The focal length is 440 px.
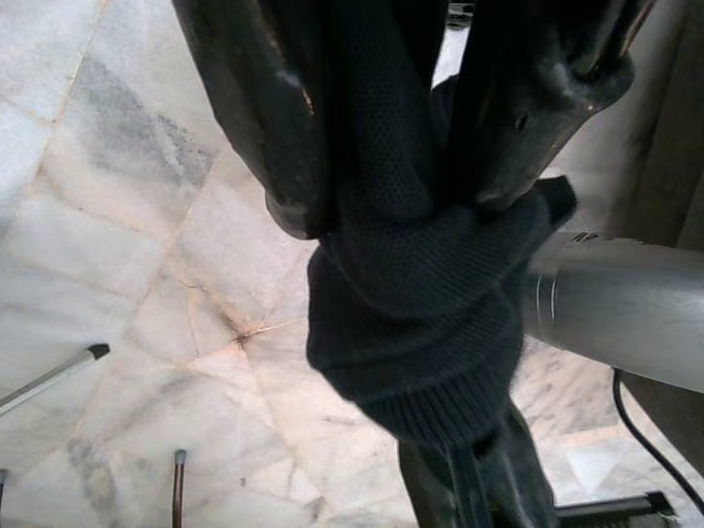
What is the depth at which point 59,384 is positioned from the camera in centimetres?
92.3

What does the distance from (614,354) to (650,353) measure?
0.069ft

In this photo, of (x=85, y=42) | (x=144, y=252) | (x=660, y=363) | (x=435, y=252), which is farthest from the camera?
(x=144, y=252)

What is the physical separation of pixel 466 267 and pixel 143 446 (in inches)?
46.57

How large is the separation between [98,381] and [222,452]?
0.35m

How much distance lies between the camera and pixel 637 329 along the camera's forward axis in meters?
0.25

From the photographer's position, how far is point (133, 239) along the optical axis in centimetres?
83.3

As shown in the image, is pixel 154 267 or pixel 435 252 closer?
pixel 435 252

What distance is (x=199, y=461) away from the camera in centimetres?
110.7

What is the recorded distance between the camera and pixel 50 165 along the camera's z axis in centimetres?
75.3

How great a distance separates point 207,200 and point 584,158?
76.9cm

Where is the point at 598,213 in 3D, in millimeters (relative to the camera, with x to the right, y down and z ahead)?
(543, -124, 970)

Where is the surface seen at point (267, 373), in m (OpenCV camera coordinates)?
(-0.200, 0.241, 1.024)

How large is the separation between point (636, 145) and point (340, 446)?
998mm

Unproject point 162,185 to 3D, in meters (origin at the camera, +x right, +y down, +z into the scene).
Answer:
(-0.350, -0.154, 0.800)

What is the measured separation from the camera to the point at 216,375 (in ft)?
3.28

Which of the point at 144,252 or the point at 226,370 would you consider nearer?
the point at 144,252

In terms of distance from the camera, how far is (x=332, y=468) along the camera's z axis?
3.974ft

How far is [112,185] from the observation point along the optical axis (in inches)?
30.90

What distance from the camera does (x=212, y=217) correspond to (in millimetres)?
843

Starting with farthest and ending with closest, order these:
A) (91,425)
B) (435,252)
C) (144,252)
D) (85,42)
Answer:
(91,425)
(144,252)
(85,42)
(435,252)

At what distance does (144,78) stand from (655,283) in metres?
0.77

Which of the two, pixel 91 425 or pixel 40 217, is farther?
pixel 91 425
